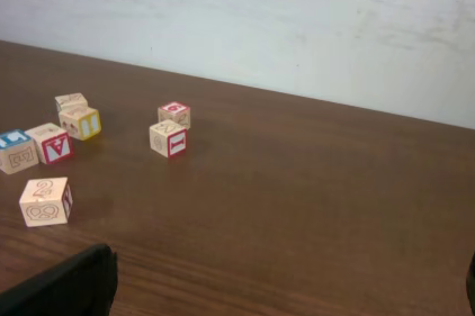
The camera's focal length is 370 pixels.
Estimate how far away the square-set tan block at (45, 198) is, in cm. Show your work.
Real size: about 3.9 cm
Endpoints: (43, 179), (48, 224)
Size in the image = sqrt((48 - 43)^2 + (224 - 179)^2) = 45 px
Depth = focal length * real size / size in the image = 370 * 3.9 / 45 = 32.1 cm
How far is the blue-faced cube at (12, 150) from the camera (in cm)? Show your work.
Real size: about 4.1 cm
Endpoints: (6, 132), (19, 170)
Size in the image = sqrt((19 - 6)^2 + (170 - 132)^2) = 40 px
Depth = focal length * real size / size in the image = 370 * 4.1 / 40 = 37.9 cm
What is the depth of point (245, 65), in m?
0.634
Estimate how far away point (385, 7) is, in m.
0.550
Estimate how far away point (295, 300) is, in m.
0.282
